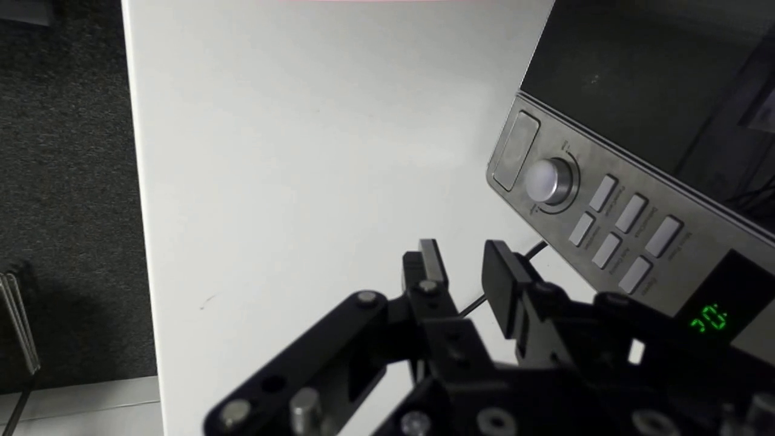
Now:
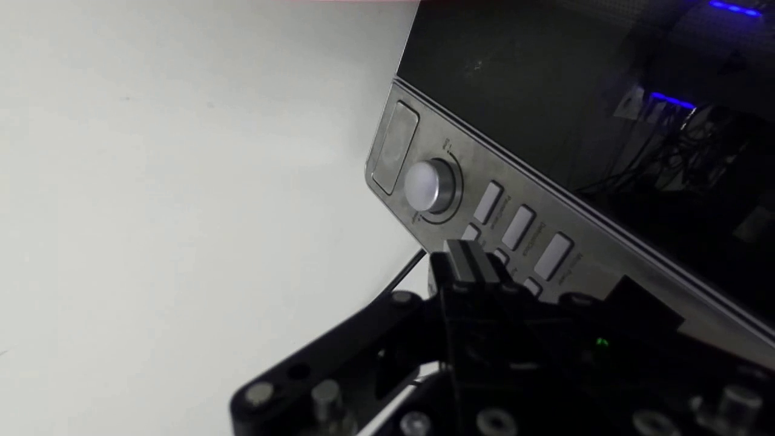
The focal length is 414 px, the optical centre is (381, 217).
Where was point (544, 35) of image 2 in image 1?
[658, 50]
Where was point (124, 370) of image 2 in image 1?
[283, 327]
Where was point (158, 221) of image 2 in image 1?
[323, 206]
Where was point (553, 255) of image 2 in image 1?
[663, 235]
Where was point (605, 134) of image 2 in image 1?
[715, 130]
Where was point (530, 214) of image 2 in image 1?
[643, 201]
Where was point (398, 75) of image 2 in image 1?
[521, 89]
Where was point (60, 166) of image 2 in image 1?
[269, 160]
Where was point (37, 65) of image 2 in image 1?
[268, 89]
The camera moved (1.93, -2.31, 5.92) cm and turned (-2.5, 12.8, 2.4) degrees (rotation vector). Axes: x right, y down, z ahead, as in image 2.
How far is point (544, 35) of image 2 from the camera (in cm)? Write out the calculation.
Same point in image 1: (658, 50)
Lens distortion: small
Corrected for the turn = (658, 50) rotated by (2.5, -12.8, -2.4) degrees = (537, 40)
Parallax in x = 537 − 544 = -7 px, too small to triangulate
Depth by eye ≈ 18.8 cm
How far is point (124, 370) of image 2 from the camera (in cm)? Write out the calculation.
Same point in image 1: (283, 327)
Lens distortion: small
Corrected for the turn = (283, 327) rotated by (2.5, -12.8, -2.4) degrees = (185, 322)
Parallax in x = 185 − 124 = 61 px
Pixels from centre = 185 − 381 = -196 px
Depth = (focal length × move right − pixels from centre × move ahead) ÷ parallax = (414 × 1.93 − (-196) × 5.92) ÷ 61 = (799.02 − (-1160.32)) ÷ 61 = 1959.34 ÷ 61 = 32.1 cm
